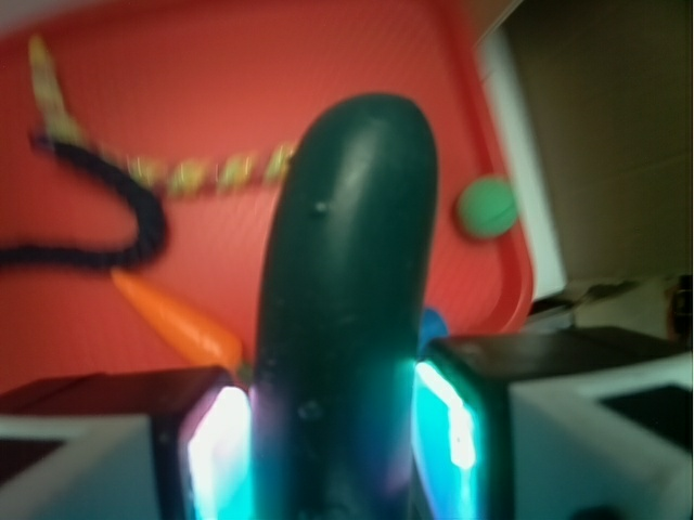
Operator: Please tell me the depth of the smooth dark green plastic pickle at [347, 293] as seen from the camera. Give it in centimeters.
Robot: Maybe 7.0 cm.
Operator: Please tell me the depth of the spot at pixel [580, 232] as seen from the camera. Give it in centimeters.
Robot: Maybe 27.6 cm.
Operator: Please tell me the depth of the spot at pixel [513, 143] as seen from the camera. Give it in centimeters.
Robot: Maybe 28.2 cm.
Operator: Please tell me the depth of the spot at pixel [502, 239] as seen from the camera. Give it in centimeters.
Robot: Maybe 26.7 cm.
Operator: Please tell me the depth of the spot at pixel [92, 186] as seen from the camera. Give it in centimeters.
Robot: Maybe 22.8 cm.
